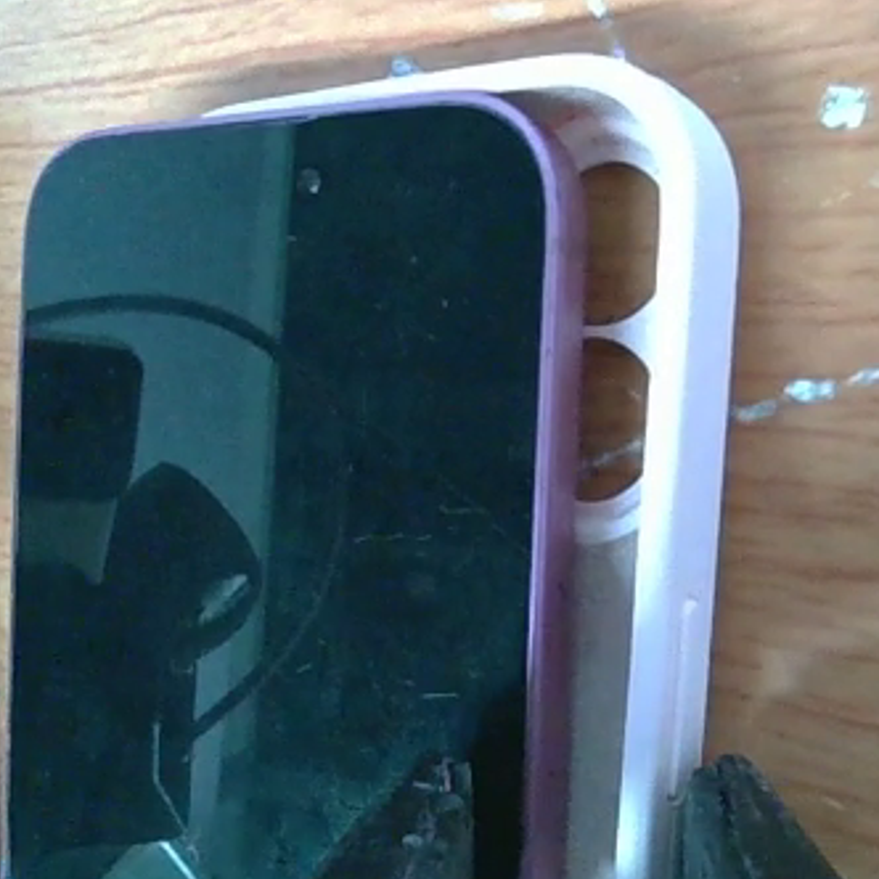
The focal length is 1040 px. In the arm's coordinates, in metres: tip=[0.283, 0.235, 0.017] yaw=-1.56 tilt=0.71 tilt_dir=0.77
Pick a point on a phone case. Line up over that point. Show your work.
Phone case: at (644, 567)
Where the gripper would land: (586, 795)
Gap right in the picture ≈ 0.008 m
Gap up in the picture ≈ 0.022 m
Picture right, in the arm's axes = (cos(yaw), sin(yaw)) = (cos(-1.56), sin(-1.56)) = (0.011, -1.000)
Picture up, in the arm's axes = (-sin(yaw), cos(yaw)) = (1.000, 0.011)
Move = gap right · picture right + gap up · picture up = 0.008 · (0.011, -1.000) + 0.022 · (1.000, 0.011) = (0.022, -0.008) m
Goal = tip + move = (0.283, 0.235) + (0.022, -0.008) = (0.305, 0.227) m
Length of the move = √(0.022² + (-0.008)²) = 0.023 m
Already lined up (within 0.02 m)? 0.023 ≥ 0.02, so no
